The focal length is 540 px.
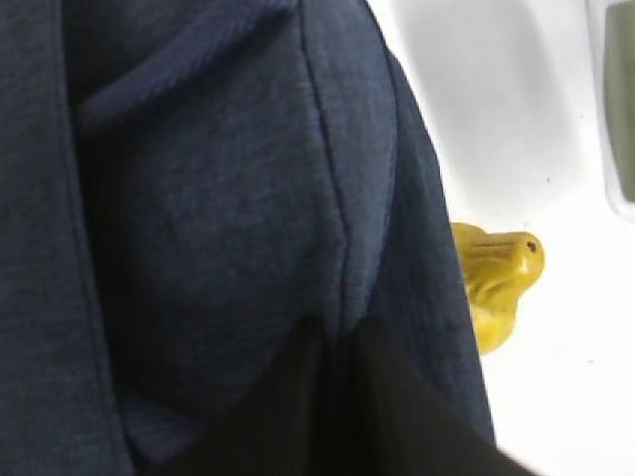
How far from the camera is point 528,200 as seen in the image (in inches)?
15.75

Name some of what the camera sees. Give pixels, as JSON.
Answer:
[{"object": "pear", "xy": [495, 283]}, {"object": "lunch bag", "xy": [197, 189]}]

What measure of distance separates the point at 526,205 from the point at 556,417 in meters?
0.15

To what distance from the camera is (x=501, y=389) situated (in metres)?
0.37

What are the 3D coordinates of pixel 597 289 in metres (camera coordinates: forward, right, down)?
(0.399, 0.205, 0.037)

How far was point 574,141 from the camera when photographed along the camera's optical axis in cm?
41.7

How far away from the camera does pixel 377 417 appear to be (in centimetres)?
8.0

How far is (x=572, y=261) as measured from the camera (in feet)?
1.31

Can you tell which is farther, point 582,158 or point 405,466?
point 582,158

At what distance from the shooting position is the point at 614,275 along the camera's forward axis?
0.40 m

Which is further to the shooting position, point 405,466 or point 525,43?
point 525,43

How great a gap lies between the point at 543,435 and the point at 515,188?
6.70 inches

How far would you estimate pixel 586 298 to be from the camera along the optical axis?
39.6cm

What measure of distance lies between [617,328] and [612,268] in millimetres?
43

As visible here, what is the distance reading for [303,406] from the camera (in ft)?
0.27

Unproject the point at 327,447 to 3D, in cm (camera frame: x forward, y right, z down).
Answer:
(10.7, 0.2, 4.0)

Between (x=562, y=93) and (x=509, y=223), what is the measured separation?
118mm
